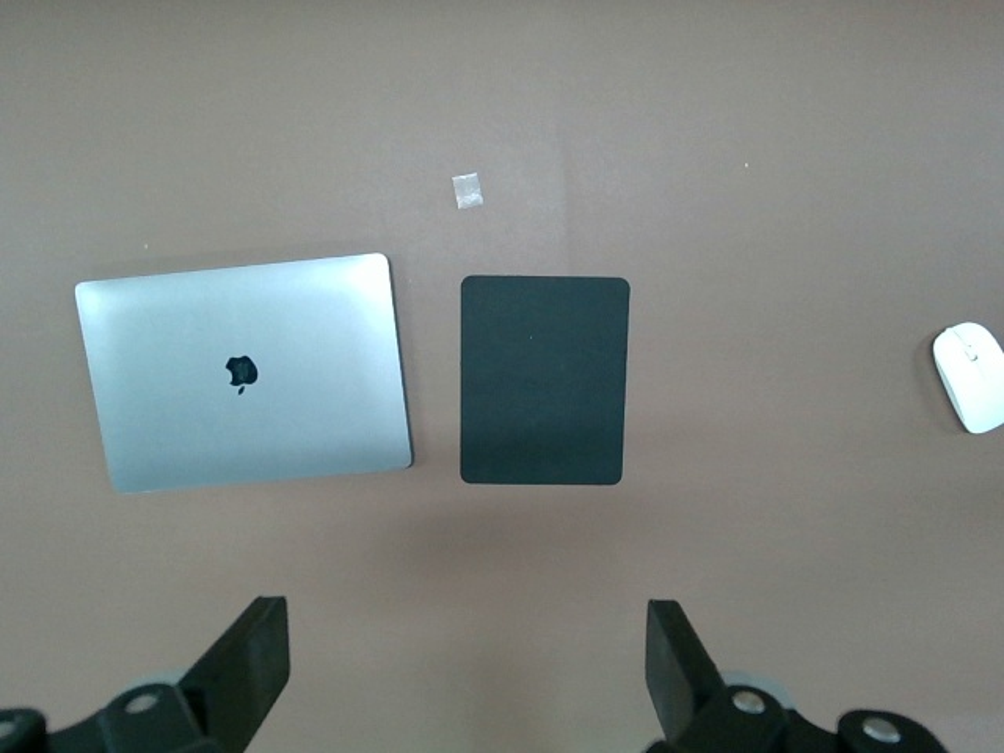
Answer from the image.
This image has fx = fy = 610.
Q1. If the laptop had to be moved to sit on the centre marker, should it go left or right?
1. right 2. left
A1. 1. right

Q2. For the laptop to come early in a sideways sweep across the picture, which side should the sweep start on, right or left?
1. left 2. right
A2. 1. left

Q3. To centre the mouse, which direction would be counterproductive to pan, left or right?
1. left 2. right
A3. 1. left

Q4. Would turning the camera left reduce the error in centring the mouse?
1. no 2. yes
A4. 1. no

